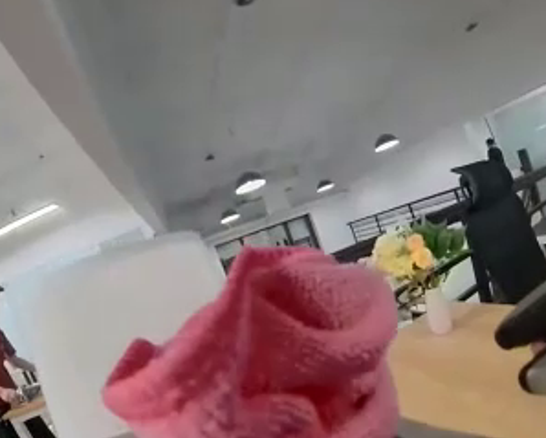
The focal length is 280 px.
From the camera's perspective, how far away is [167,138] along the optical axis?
4184mm

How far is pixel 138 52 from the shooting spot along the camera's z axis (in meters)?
2.542

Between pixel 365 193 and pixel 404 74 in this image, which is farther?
pixel 365 193

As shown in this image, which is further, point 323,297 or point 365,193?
point 365,193

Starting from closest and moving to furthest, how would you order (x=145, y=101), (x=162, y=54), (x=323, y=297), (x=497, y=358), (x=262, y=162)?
(x=323, y=297) < (x=497, y=358) < (x=162, y=54) < (x=145, y=101) < (x=262, y=162)

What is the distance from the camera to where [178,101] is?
138.87 inches

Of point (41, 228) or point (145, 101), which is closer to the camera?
point (145, 101)

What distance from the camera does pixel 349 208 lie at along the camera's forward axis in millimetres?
7435

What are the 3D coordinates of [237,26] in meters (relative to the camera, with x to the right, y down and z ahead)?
(-0.367, -2.057, 2.733)

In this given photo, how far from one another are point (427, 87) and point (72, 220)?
700.6 cm

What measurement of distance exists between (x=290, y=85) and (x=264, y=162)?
236.5 centimetres

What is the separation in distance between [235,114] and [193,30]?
5.773 ft

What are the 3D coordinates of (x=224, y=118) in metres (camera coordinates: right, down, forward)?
(-0.746, -1.589, 4.293)

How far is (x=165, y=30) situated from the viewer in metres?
2.432

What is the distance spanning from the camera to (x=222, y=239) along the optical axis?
691.6 centimetres

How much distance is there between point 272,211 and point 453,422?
6.586 metres

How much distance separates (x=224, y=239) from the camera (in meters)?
6.925

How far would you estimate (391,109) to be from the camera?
215.02 inches

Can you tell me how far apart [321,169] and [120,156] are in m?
5.984

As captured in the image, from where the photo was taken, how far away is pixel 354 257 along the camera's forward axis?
0.896 m

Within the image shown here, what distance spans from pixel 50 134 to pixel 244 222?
4.698m

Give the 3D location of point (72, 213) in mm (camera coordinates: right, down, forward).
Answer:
(-3574, -227, 4361)

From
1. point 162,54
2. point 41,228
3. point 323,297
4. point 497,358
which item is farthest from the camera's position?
point 41,228
